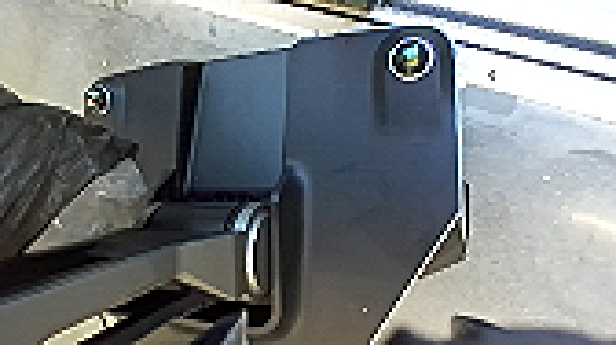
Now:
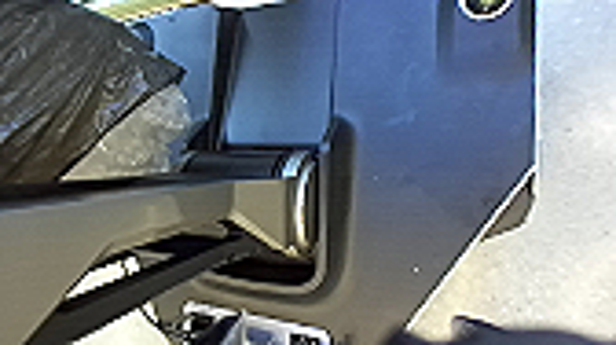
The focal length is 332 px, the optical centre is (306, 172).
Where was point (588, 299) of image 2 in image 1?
[542, 320]
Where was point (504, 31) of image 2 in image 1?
[427, 91]
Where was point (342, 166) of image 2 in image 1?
[294, 215]
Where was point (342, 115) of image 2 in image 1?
[293, 165]
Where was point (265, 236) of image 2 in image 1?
[215, 290]
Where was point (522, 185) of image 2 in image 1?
[451, 227]
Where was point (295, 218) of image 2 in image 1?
[246, 269]
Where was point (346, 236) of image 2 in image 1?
[299, 279]
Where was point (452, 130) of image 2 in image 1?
[389, 179]
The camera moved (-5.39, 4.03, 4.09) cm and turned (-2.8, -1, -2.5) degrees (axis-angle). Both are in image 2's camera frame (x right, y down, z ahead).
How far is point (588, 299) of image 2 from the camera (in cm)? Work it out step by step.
In image 1: (542, 320)
Lens distortion: small
Without the rotation = (542, 320) rotated by (2.8, 1, 2.5) degrees = (539, 313)
Disparity in x = 539 − 588 = -49 px
Pixels from centre = 539 − 306 = 233 px
Depth = (focal length × move right − pixels from centre × move ahead) / disparity = (332 × (-5.39) − 233 × 4.09) / (-49) = (-1789.48 − 952.97) / (-49) = -2742.45 / (-49) = 56.0 cm
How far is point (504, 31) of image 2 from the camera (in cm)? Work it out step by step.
In image 1: (427, 91)
Lens distortion: small
Without the rotation = (427, 91) rotated by (2.8, 1, 2.5) degrees = (439, 79)
Disparity in x = 439 − 504 = -65 px
Pixels from centre = 439 − 306 = 133 px
Depth = (focal length × move right − pixels from centre × move ahead) / disparity = (332 × (-5.39) − 133 × 4.09) / (-65) = (-1789.48 − 543.97) / (-65) = -2333.45 / (-65) = 35.9 cm
